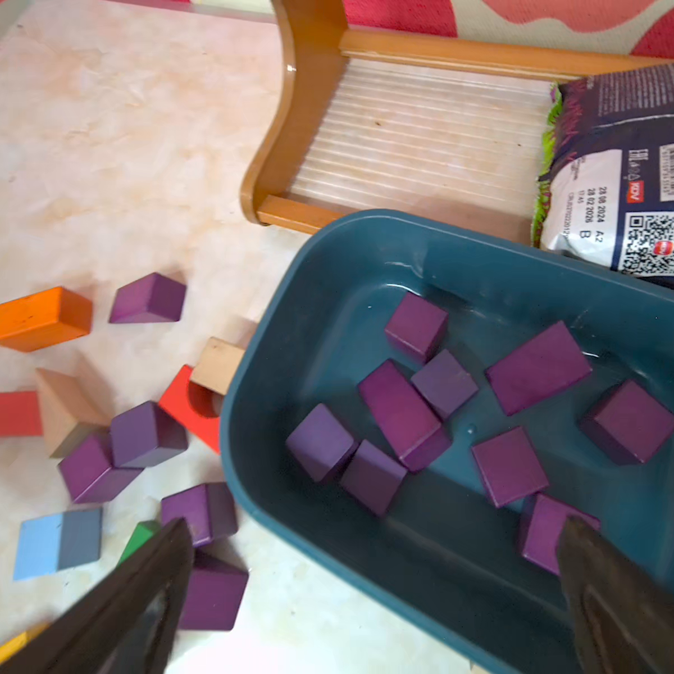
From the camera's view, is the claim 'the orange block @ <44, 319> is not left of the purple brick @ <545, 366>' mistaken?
Yes
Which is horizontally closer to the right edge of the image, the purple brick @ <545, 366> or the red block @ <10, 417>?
The purple brick
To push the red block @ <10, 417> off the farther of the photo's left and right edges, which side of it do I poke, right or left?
Left
